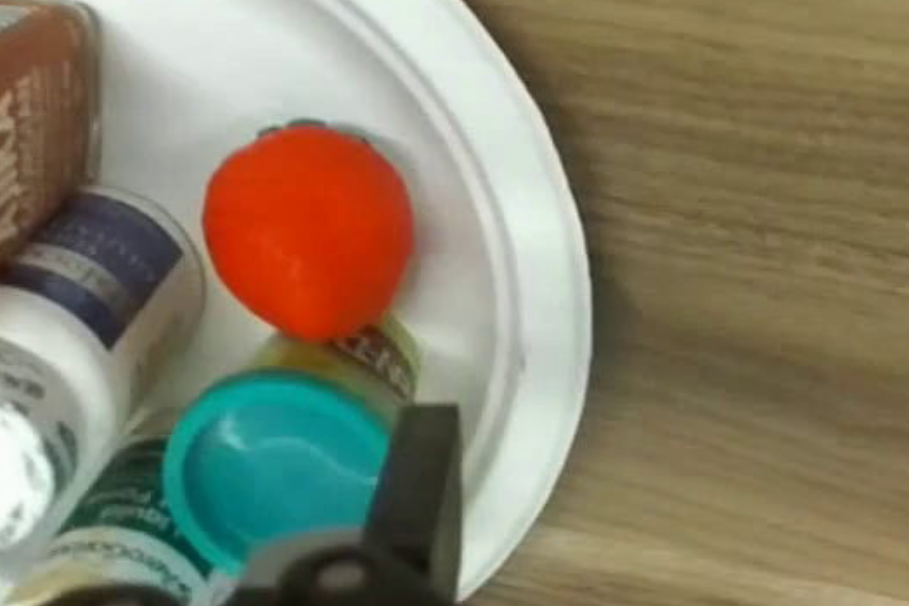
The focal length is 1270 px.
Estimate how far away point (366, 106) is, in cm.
28.1
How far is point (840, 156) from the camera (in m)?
0.28
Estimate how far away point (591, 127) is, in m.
0.28
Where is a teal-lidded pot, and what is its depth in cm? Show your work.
Pixel: (277, 447)
Edge pixels: (165, 491), (413, 390)
Size in pixels = √((413 − 165)² + (491 − 390)²) = 268 px
Real size ≈ 5.5 cm
Depth = focal length × real size / size in pixels = 1270 × 5.5 / 268 = 26.1 cm
